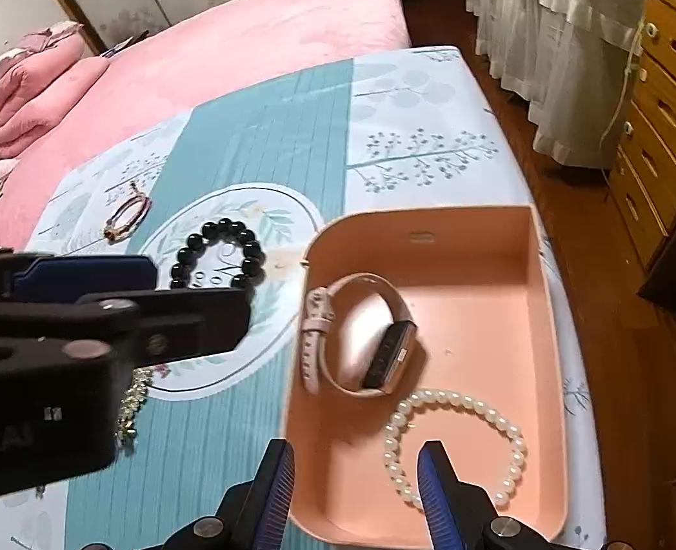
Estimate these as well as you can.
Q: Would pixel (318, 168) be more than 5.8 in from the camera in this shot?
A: yep
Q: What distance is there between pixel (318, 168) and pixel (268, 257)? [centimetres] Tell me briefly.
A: The Euclidean distance from pixel (318, 168) to pixel (268, 257) measures 10.1 cm.
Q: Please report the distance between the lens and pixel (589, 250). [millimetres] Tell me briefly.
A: The camera is separated from pixel (589, 250) by 952 mm.
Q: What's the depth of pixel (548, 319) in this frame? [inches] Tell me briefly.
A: The distance between the lens and pixel (548, 319) is 6.8 in.
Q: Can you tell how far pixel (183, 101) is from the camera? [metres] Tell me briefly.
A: The z-distance from the camera to pixel (183, 101) is 0.882 m.
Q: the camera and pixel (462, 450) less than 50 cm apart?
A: yep
